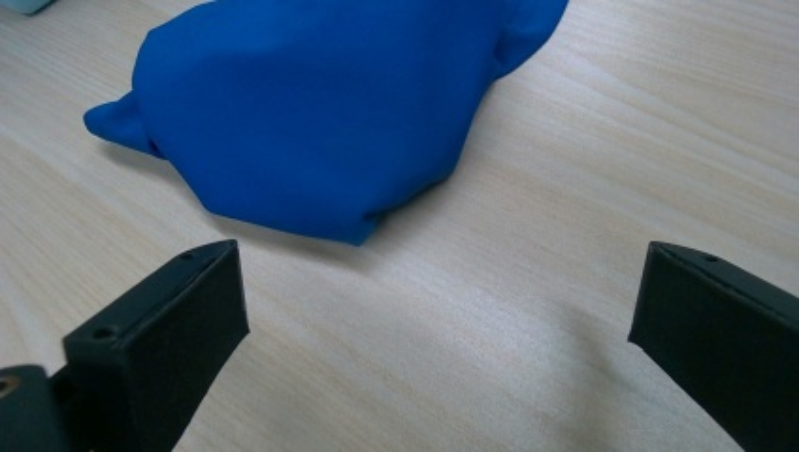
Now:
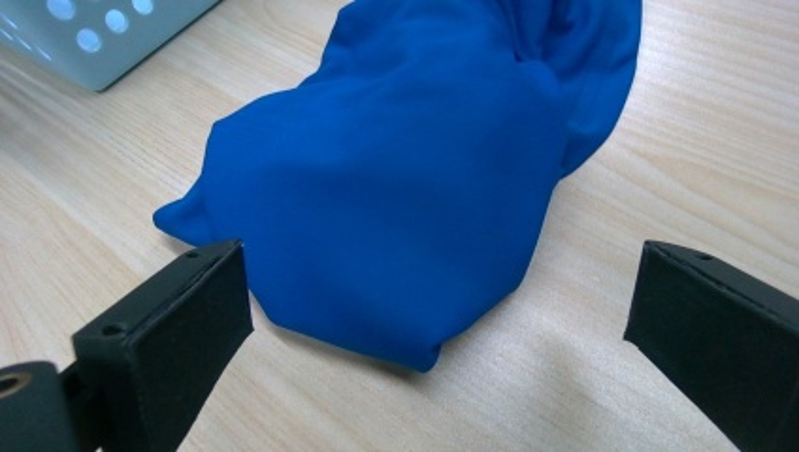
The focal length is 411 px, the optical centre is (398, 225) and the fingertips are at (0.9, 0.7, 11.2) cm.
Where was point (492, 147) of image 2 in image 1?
[423, 28]
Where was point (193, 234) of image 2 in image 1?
[127, 134]
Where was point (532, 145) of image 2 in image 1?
[464, 28]
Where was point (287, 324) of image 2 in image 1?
[222, 210]
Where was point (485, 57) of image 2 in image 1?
out of view
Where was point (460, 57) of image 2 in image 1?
out of view
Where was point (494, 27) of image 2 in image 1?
out of view
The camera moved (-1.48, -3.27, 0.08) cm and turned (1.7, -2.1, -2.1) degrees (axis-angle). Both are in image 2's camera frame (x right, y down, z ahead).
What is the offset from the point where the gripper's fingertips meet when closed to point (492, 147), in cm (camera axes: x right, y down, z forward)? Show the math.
In image 1: (423, 28)
Lens distortion: small
Without the rotation = (423, 28) rotated by (-1.7, 2.1, 2.1) degrees = (445, 43)
Parallax in y = 43 - 147 = -104 px
Pixels from centre = 43 - 225 = -182 px
Depth = (focal length · move down - pixels from centre · move ahead) / parallax = (411 · (-3.27) - (-182) · 0.08) / (-104) = (-1343.97 - (-14.56)) / (-104) = -1329.41 / (-104) = 12.8 cm
Right of the camera = (x - centre x) · depth / focal length = (492 - 398) · 12.8 / 411 = 2.9 cm
Down from the camera = (y - centre y) · depth / focal length = (147 - 225) · 12.8 / 411 = -2.4 cm
Offset = (right, down, depth) - fingertips = (2.9, -2.4, 12.8) - (0.9, 0.7, 11.2) = (2.0, -3.1, 1.6) cm
If I closed now, would that point be between the fingertips? no
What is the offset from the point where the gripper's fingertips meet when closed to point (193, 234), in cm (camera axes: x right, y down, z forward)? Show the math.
In image 1: (127, 134)
Lens distortion: small
Without the rotation = (127, 134) rotated by (-1.7, 2.1, 2.1) degrees = (153, 139)
Parallax in y = 139 - 234 = -95 px
Pixels from centre = 139 - 225 = -86 px
Depth = (focal length · move down - pixels from centre · move ahead) / parallax = (411 · (-3.27) - (-86) · 0.08) / (-95) = (-1343.97 - (-6.88)) / (-95) = -1337.09 / (-95) = 14.1 cm
Right of the camera = (x - centre x) · depth / focal length = (193 - 398) · 14.1 / 411 = -7.0 cm
Down from the camera = (y - centre y) · depth / focal length = (234 - 225) · 14.1 / 411 = 0.3 cm
Offset = (right, down, depth) - fingertips = (-7.0, 0.3, 14.1) - (0.9, 0.7, 11.2) = (-7.9, -0.4, 2.9) cm
If I closed now, would that point be between the fingertips? no
